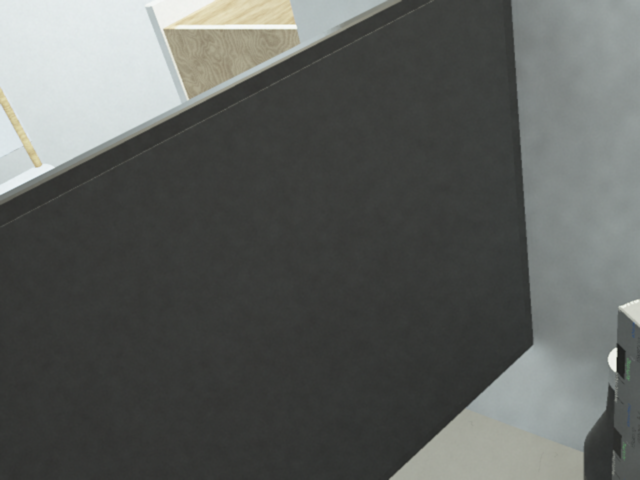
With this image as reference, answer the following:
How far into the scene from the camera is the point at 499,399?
651 mm

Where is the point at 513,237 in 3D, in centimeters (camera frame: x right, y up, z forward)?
(14.5, 0.2, 49.1)

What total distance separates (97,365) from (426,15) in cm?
25.1

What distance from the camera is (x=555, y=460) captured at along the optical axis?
24.52 inches

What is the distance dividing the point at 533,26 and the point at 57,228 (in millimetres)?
306

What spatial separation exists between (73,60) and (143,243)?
9.251 feet

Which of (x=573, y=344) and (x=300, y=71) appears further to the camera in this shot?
(x=573, y=344)

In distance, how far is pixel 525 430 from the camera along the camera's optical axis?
65.6 centimetres

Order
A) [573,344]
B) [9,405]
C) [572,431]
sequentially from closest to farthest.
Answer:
[9,405] < [573,344] < [572,431]

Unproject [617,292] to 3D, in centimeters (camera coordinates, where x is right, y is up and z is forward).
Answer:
(22.2, -3.9, 49.0)

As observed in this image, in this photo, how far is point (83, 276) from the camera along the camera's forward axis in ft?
0.94

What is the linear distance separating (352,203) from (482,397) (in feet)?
1.23

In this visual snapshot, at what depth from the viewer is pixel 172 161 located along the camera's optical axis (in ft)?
0.96

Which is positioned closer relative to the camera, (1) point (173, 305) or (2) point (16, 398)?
(2) point (16, 398)

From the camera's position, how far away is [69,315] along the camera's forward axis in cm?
28.8

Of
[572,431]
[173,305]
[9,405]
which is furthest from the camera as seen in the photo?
[572,431]

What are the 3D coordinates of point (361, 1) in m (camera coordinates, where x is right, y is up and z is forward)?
(0.030, 0.172, 0.472)

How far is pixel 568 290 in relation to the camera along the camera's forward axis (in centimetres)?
51.7

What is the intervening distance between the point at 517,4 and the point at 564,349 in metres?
0.30

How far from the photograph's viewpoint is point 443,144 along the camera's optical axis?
1.333 ft

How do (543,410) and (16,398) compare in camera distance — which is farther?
(543,410)

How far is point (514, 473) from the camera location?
0.62 m

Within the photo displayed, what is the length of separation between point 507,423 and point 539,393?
73mm
